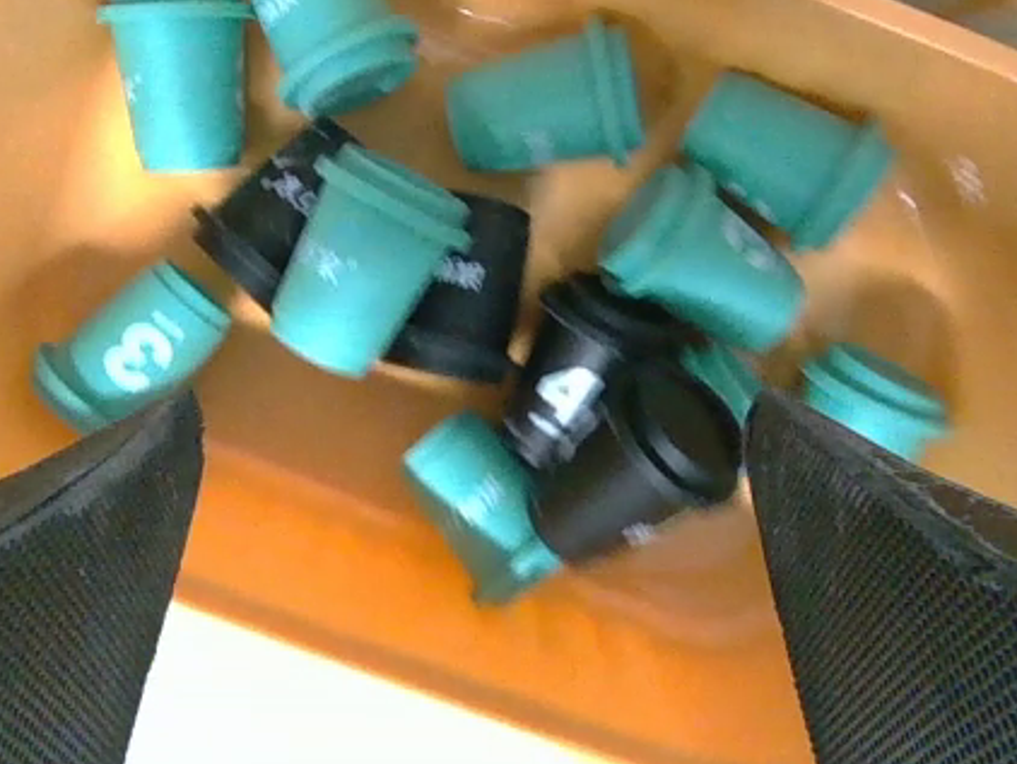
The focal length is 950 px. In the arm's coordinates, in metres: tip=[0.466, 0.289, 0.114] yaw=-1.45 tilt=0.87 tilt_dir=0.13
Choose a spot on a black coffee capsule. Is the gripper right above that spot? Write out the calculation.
Black coffee capsule: at (661, 454)
Going straight down, the gripper lands at: (466, 385)
Error right in the picture ≈ 0.040 m
Error up in the picture ≈ -0.012 m
Picture right, in the arm's axes = (cos(yaw), sin(yaw)) = (cos(-1.45), sin(-1.45)) = (0.121, -0.993)
Picture up, in the arm's axes = (-sin(yaw), cos(yaw)) = (0.993, 0.121)
Move = error right * picture right + error up * picture up = 0.040 * (0.121, -0.993) + (-0.012) * (0.993, 0.121) = (-0.007, -0.041) m
New position = tip + move = (0.466, 0.289) + (-0.007, -0.041) = (0.459, 0.248) m
Distance to move = sqrt((-0.007)^2 + (-0.041)^2) = 0.042 m
Lined up (within 0.02 m)? 0.042 >= 0.02, so no
